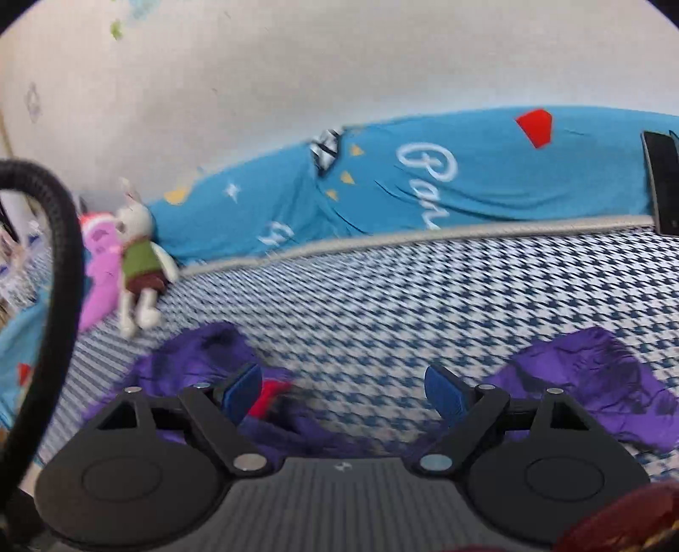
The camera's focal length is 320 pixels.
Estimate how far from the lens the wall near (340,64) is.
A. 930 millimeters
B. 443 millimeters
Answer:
B.
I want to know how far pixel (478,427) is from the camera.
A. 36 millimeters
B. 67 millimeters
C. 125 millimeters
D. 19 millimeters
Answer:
B.
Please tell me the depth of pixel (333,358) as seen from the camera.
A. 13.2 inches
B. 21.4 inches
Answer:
A.
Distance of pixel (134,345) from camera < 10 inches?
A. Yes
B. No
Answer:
B.
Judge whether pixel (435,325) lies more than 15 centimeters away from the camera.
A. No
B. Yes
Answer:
B.
